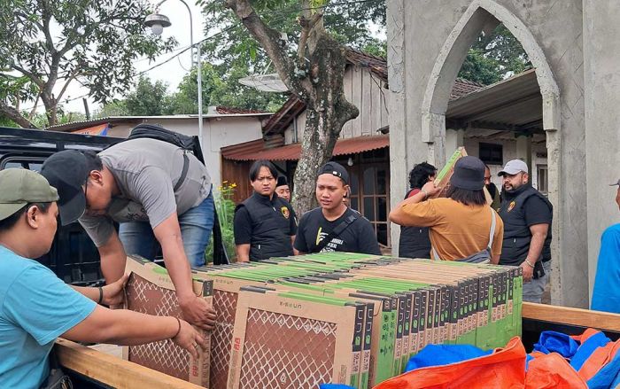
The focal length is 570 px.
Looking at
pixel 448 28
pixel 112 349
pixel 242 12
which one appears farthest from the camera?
pixel 242 12

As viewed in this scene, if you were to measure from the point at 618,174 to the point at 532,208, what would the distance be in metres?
0.71

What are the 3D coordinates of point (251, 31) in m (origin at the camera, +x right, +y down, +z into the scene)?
(-0.85, -2.36, 8.25)

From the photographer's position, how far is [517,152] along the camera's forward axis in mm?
12789

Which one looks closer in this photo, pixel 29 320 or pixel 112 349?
pixel 29 320

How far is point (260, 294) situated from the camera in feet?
5.84

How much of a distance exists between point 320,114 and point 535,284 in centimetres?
439

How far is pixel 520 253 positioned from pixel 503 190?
22.8 inches

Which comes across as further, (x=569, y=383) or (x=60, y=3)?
(x=60, y=3)

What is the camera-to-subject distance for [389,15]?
650cm

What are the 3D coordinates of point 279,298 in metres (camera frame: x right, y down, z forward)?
(-0.09, 0.31, 1.73)

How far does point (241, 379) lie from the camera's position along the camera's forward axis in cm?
181

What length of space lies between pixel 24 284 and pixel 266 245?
2.88 meters

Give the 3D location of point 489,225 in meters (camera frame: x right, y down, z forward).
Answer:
(1.10, 0.19, 3.51)

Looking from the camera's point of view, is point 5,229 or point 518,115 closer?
point 5,229

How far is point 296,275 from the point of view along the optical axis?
2.12m

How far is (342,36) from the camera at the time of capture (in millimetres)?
22016

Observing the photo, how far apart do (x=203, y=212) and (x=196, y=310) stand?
117cm

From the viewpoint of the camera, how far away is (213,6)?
991 cm

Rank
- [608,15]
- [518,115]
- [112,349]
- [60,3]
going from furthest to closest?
[60,3], [518,115], [608,15], [112,349]

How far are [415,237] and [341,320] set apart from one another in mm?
2927

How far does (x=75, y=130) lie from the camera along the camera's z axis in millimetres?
14906

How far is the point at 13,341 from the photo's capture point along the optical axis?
1.76m
